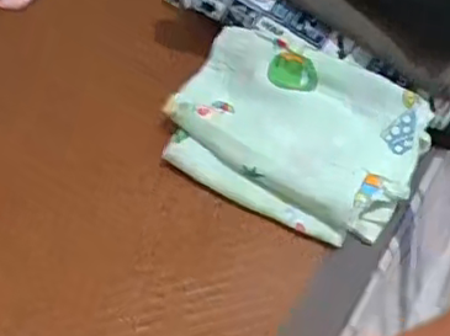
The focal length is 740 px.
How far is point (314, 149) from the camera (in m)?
0.652
